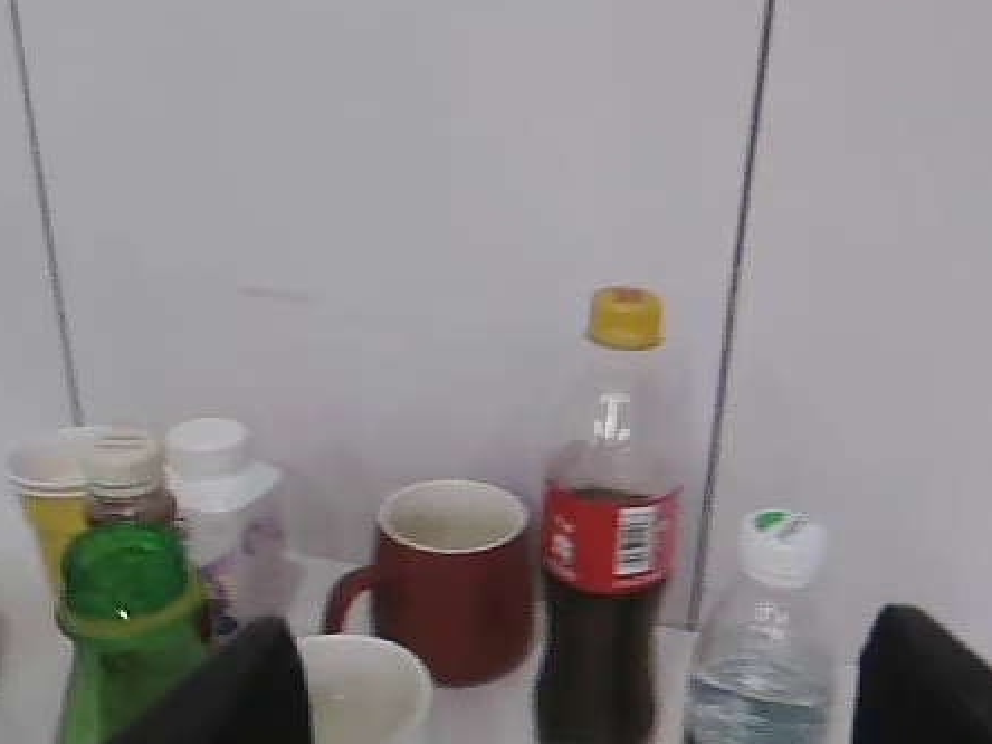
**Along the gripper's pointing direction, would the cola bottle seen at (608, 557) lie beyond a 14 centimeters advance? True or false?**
true

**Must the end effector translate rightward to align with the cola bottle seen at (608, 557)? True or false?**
true

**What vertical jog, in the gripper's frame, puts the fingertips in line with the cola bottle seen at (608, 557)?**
down: 13.4 centimeters

